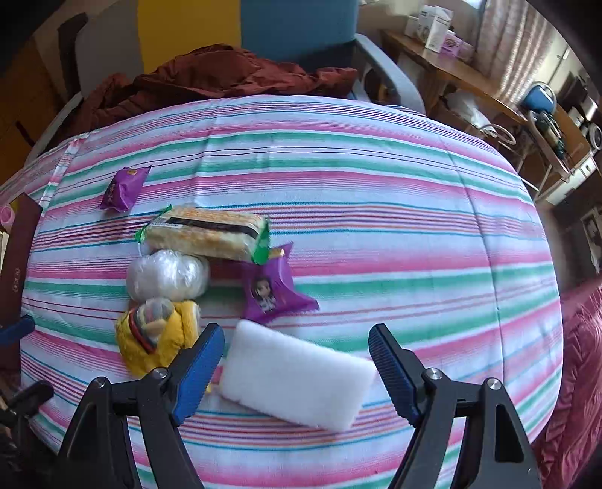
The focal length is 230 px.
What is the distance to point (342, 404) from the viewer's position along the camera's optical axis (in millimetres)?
132

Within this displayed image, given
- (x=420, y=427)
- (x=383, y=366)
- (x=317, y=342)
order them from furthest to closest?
1. (x=317, y=342)
2. (x=383, y=366)
3. (x=420, y=427)

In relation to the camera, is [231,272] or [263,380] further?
[231,272]

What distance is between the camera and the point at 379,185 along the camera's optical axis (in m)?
0.23

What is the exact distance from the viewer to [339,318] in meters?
0.18

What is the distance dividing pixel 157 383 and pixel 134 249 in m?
0.17

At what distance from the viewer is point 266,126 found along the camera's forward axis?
0.25m

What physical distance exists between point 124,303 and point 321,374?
0.595 feet

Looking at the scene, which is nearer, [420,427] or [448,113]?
[420,427]

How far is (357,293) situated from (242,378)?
0.364ft

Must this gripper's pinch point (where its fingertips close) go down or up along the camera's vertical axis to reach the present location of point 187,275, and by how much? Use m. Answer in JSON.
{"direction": "up", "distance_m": 0.027}

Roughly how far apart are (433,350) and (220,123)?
1.145ft

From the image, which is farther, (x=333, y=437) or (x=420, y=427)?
(x=333, y=437)

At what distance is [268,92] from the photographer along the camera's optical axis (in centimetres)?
31.7

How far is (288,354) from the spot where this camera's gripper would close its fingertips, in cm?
2.3

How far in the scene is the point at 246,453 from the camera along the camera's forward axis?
0.13 meters

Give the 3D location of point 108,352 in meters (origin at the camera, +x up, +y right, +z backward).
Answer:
(-0.083, -0.174, -0.150)

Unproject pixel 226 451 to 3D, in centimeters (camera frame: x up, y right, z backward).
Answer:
(-14.8, -5.4, -13.0)

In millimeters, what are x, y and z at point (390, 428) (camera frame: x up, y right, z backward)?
(-136, 77, -142)

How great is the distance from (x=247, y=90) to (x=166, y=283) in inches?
12.58

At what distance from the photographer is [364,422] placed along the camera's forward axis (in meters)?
0.14

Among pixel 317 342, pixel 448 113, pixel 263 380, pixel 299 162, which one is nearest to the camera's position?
pixel 263 380

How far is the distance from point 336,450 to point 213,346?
0.434 feet

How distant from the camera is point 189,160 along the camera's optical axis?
22.8cm

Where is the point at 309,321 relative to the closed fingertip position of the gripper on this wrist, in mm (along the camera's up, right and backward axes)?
(-9, 9, -46)

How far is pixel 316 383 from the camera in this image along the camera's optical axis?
0.14 metres

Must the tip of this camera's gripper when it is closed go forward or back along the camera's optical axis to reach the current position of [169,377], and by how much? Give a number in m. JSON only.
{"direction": "back", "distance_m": 0.060}
